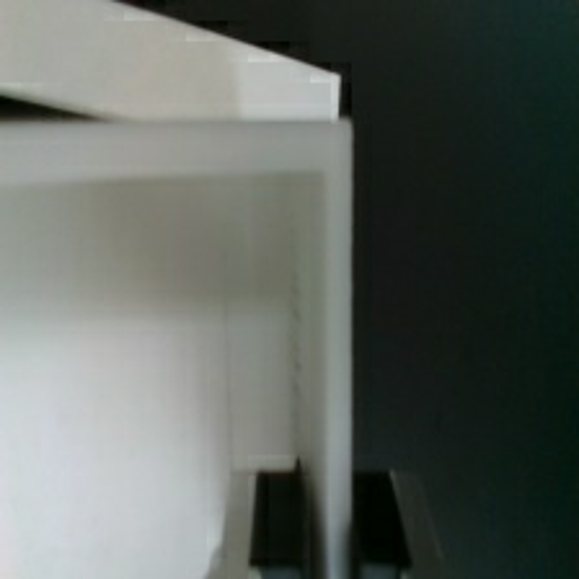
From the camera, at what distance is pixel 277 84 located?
0.496 feet

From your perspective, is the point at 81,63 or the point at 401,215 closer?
the point at 81,63

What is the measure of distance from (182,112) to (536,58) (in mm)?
187

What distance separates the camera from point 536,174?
0.733 feet

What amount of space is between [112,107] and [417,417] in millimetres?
164

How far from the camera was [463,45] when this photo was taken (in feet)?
0.671

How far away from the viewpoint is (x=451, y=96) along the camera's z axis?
0.672ft

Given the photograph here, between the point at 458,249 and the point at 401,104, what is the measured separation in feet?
0.176

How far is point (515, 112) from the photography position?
21.6 centimetres

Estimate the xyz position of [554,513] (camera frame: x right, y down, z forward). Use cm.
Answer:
(15.8, 7.8, 24.8)

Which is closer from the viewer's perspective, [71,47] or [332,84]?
[71,47]

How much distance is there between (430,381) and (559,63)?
0.398 ft

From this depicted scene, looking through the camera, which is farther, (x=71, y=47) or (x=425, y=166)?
(x=425, y=166)

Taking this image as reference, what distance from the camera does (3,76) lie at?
12.6cm

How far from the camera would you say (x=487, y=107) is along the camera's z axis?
211 mm

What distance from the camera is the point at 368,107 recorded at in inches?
7.59

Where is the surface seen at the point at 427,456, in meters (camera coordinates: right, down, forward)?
(0.071, 0.051, 0.218)

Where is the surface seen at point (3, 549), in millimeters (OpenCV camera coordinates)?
(-97, 50, 136)

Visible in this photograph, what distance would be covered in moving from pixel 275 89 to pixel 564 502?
0.755ft

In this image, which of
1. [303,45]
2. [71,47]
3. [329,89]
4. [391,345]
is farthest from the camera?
[391,345]

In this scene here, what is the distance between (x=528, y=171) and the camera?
22.2cm

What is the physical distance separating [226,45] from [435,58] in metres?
0.110

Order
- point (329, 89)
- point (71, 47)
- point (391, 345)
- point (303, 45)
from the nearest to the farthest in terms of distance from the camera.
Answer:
1. point (71, 47)
2. point (329, 89)
3. point (303, 45)
4. point (391, 345)
